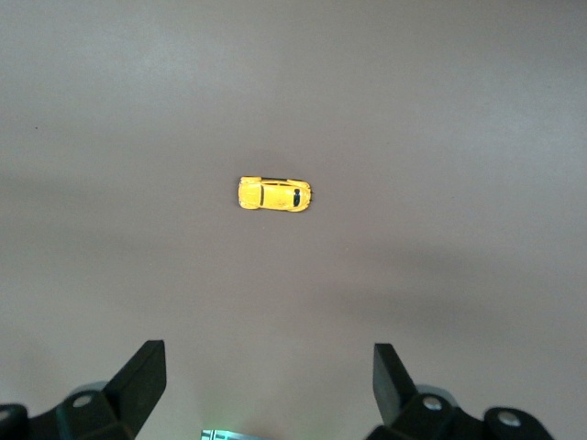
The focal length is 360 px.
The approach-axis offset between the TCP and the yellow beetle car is 347 mm.
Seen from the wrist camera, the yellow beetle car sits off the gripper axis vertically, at 58 mm up.
